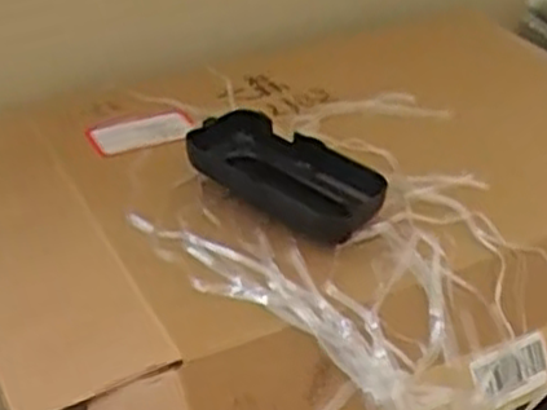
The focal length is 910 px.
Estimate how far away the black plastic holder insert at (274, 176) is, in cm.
49.9
